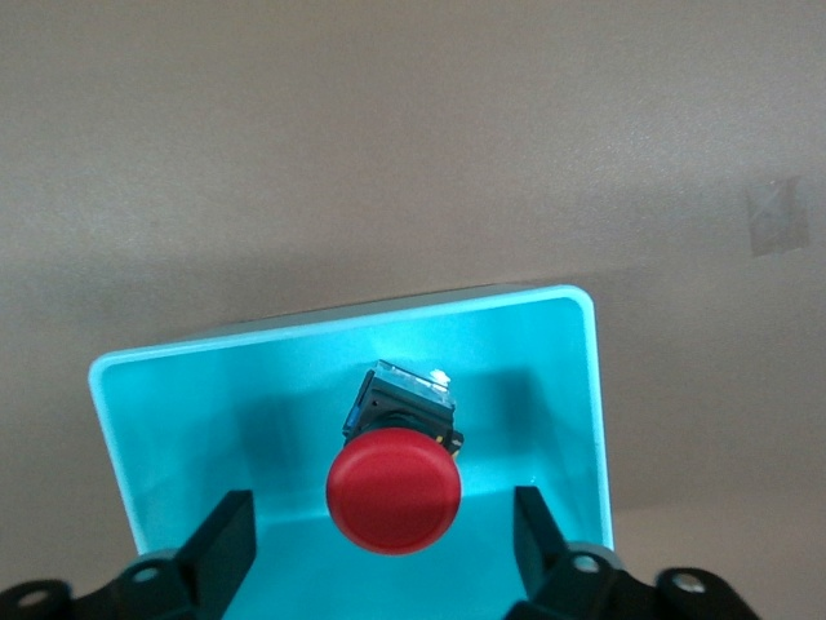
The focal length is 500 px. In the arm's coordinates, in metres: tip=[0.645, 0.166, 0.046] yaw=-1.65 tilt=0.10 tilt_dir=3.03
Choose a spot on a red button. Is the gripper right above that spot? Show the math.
Red button: at (392, 490)
Going straight down, the gripper lands at: (385, 504)
Error right in the picture ≈ 0.004 m
Error up in the picture ≈ 0.011 m
Picture right, in the arm's axes = (cos(yaw), sin(yaw)) = (cos(-1.65), sin(-1.65)) = (-0.079, -0.997)
Picture up, in the arm's axes = (-sin(yaw), cos(yaw)) = (0.997, -0.079)
Move = error right * picture right + error up * picture up = 0.004 * (-0.079, -0.997) + 0.011 * (0.997, -0.079) = (0.011, -0.005) m
Target = tip + move = (0.645, 0.166) + (0.011, -0.005) = (0.656, 0.161) m
Distance to move = sqrt(0.011^2 + (-0.005)^2) = 0.012 m
Lined up (within 0.02 m)? 0.012 < 0.02, so yes
